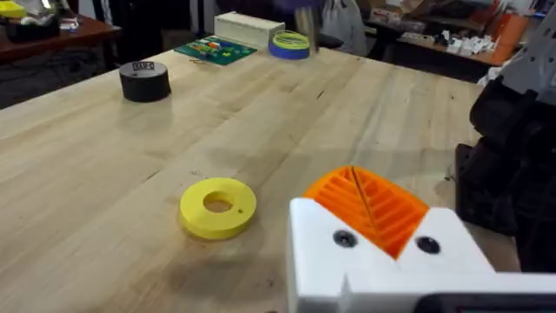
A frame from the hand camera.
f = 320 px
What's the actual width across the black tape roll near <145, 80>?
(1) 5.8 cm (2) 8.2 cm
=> 2
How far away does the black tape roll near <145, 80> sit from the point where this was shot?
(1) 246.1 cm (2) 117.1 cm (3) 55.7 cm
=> 3
